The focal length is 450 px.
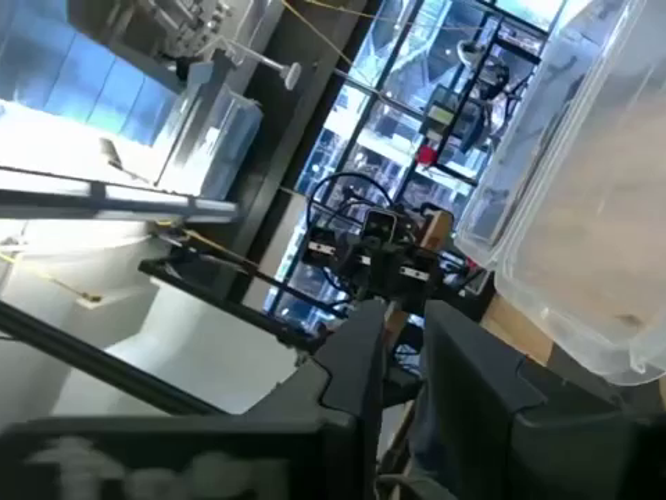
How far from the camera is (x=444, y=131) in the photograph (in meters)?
4.263

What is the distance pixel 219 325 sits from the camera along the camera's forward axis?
364.0 centimetres

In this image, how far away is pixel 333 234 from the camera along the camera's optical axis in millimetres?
624

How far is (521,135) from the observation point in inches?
16.79

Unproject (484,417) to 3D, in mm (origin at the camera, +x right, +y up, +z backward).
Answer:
(24, -26, -69)

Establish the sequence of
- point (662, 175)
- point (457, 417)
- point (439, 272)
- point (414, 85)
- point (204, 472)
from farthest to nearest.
point (414, 85)
point (439, 272)
point (662, 175)
point (457, 417)
point (204, 472)

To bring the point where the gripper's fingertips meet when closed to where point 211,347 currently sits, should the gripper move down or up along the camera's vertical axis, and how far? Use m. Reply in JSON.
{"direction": "down", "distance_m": 0.750}

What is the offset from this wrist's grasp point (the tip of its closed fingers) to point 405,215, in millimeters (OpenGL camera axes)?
(86, 67, -532)

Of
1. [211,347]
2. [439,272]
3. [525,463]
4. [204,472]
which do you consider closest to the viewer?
[204,472]

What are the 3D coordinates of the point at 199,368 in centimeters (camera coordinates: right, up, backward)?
(-104.3, -93.2, -363.7)

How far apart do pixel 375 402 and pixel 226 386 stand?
3.758 metres

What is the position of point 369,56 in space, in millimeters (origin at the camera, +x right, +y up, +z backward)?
(366, 1891, -4391)

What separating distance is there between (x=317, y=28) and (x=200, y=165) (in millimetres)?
1802

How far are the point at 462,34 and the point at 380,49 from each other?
80.1 centimetres

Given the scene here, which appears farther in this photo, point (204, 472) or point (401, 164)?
point (401, 164)

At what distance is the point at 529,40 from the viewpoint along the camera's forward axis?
13.565 feet

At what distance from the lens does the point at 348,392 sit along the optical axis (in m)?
0.064

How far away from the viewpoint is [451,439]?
8.5 cm

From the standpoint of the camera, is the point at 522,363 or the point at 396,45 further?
the point at 396,45

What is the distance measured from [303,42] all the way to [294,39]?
0.289 feet

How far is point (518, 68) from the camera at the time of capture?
164.03 inches

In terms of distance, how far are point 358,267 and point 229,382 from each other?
3.268 meters

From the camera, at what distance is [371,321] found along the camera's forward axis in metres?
0.091

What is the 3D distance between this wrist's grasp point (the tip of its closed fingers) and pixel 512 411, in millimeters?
50

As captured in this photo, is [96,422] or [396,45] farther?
[396,45]

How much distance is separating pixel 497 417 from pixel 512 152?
416 millimetres

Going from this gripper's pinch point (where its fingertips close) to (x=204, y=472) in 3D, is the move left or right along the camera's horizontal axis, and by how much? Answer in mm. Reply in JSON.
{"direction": "left", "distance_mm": 29}
